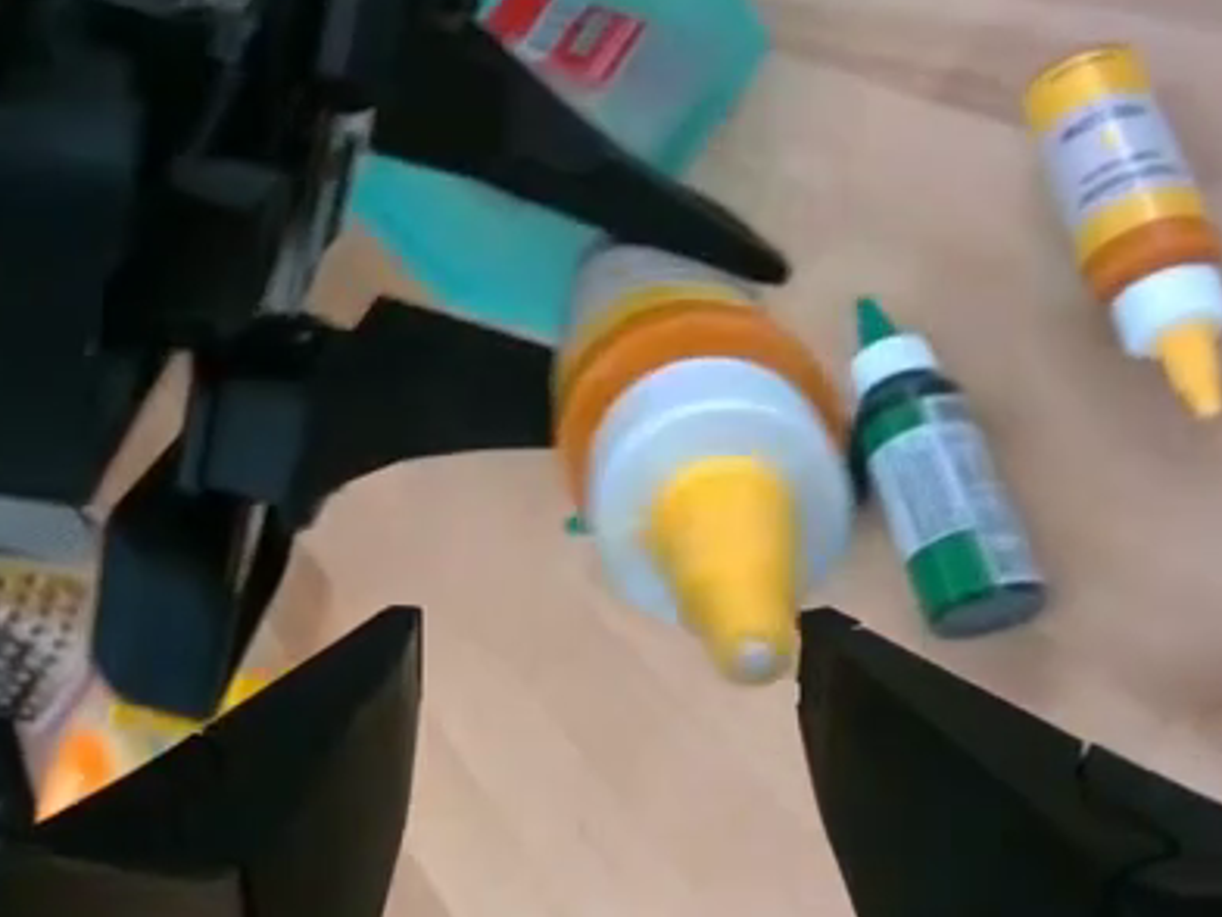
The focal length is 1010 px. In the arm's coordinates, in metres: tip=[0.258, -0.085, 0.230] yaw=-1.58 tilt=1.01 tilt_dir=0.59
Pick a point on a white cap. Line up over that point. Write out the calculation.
White cap: pixel (1176, 297)
Going straight down, the gripper lands at: (1144, 819)
Error right in the image ≈ 0.046 m
Error up in the image ≈ 0.132 m
Image right, in the arm's axes = (cos(yaw), sin(yaw)) = (cos(-1.58), sin(-1.58)) = (-0.009, -1.000)
Image up, in the arm's axes = (-sin(yaw), cos(yaw)) = (1.000, -0.009)
Move = error right · image right + error up · image up = 0.046 · (-0.009, -1.000) + 0.132 · (1.000, -0.009) = (0.132, -0.047) m
Target = tip + move = (0.258, -0.085) + (0.132, -0.047) = (0.390, -0.132) m
Distance to move = √(0.132² + (-0.047)²) = 0.140 m
Lined up before the move (within 0.02 m)? 0.140 ≥ 0.02, so no
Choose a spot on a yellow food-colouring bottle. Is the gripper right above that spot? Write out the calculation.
Yellow food-colouring bottle: pixel (1120, 182)
Going straight down, the gripper lands at: (1144, 819)
Error right in the image ≈ 0.042 m (measured in the arm's xy plane; from this camera angle, the point appears left of the landing spot)
Error up in the image ≈ 0.170 m
Image right, in the arm's axes = (cos(yaw), sin(yaw)) = (cos(-1.58), sin(-1.58)) = (-0.009, -1.000)
Image up, in the arm's axes = (-sin(yaw), cos(yaw)) = (1.000, -0.009)
Move = error right · image right + error up · image up = 0.042 · (-0.009, -1.000) + 0.170 · (1.000, -0.009) = (0.170, -0.044) m
Target = tip + move = (0.258, -0.085) + (0.170, -0.044) = (0.428, -0.129) m
Distance to move = √(0.170² + (-0.044)²) = 0.176 m
Lined up (within 0.02 m)? 0.176 ≥ 0.02, so no
